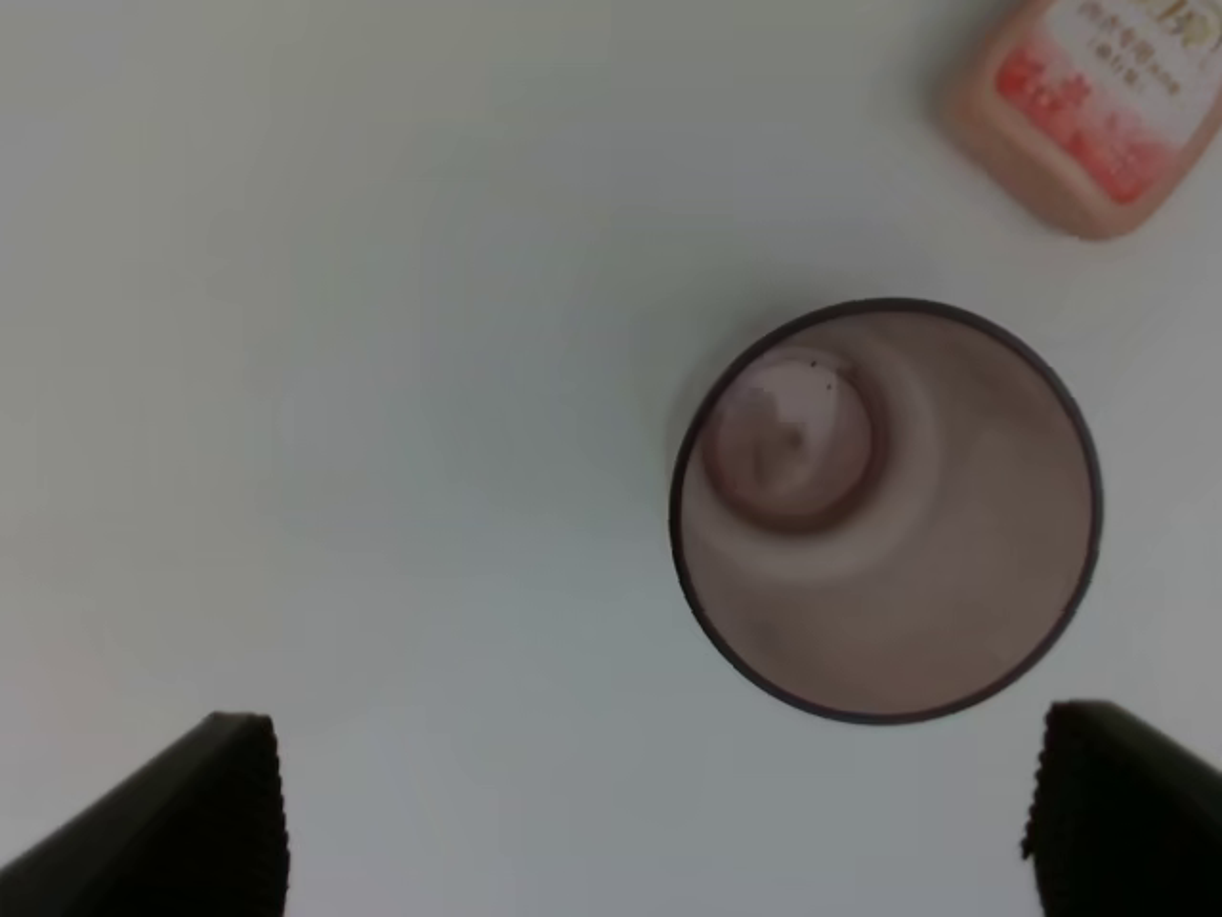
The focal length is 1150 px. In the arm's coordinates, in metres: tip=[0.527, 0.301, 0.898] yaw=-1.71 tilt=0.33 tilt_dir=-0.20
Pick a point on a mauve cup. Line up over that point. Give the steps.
Mauve cup: pixel (883, 505)
Going straight down, the gripper lands at: (620, 536)
Error right in the image ≈ 0.064 m
Error up in the image ≈ 0.008 m
Image right, in the arm's axes = (cos(yaw), sin(yaw)) = (cos(-1.71), sin(-1.71)) = (-0.139, -0.990)
Image up, in the arm's axes = (-sin(yaw), cos(yaw)) = (0.990, -0.139)
Move = error right · image right + error up · image up = 0.064 · (-0.139, -0.990) + 0.008 · (0.990, -0.139) = (-0.001, -0.064) m
Goal = tip + move = (0.527, 0.301) + (-0.001, -0.064) = (0.526, 0.237) m
Length of the move = √((-0.001)² + (-0.064)²) = 0.064 m
Lined up before the move (within 0.02 m)? 0.064 ≥ 0.02, so no
